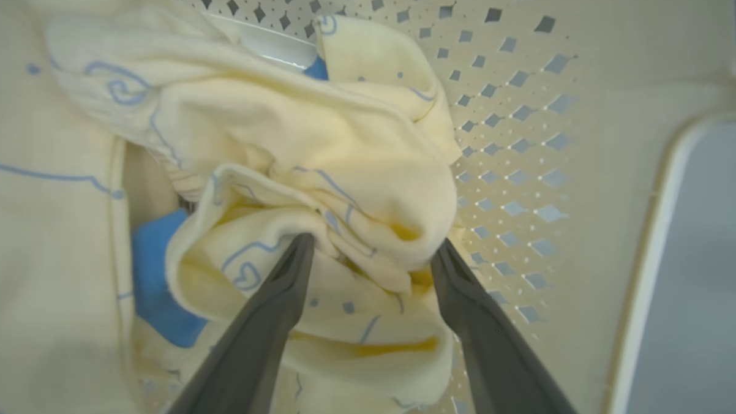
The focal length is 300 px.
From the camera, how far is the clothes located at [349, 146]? Roughly 3.8 in.
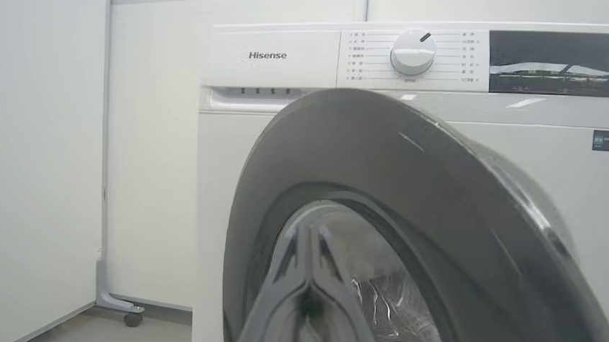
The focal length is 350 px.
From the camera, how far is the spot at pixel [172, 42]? Roughly 46.7 in.
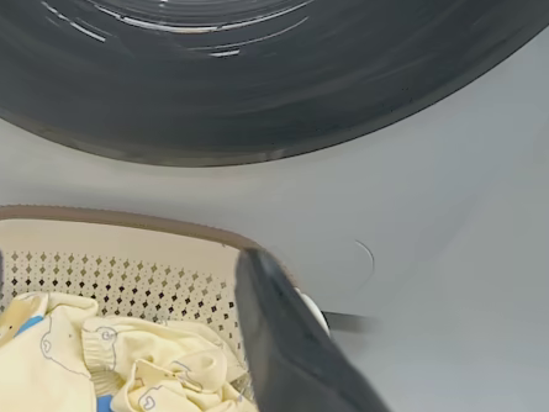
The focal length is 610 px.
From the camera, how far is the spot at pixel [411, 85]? Roughly 16.4 in.
